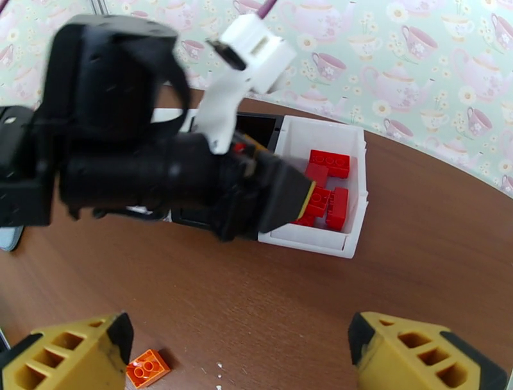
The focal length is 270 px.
(1) Which of the orange lego located at (145, 370) or the red lego located at (337, 163) would a wiper moving upward from the image's bottom border reach sooner?
Solution: the orange lego
(2) Which side, right or left, should the arm veer to deliberately nudge the orange lego located at (145, 370)?
Solution: left
(3) If you flipped this picture across its horizontal axis, on which side of the orange lego located at (145, 370) would the red lego located at (337, 163) be: left or right?
Solution: right
(4) After spinning the image half a turn, is the red lego located at (337, 163) on the left-hand side?
Solution: yes
(5) Sweeping a ruler's edge bottom-to-top across the picture, which object does it meet first, the orange lego located at (145, 370) or the red lego located at (337, 163)?
Solution: the orange lego
(6) If the camera fired its flash, would the red lego located at (337, 163) catch less of that light than the orange lego located at (145, 370)?
Solution: yes
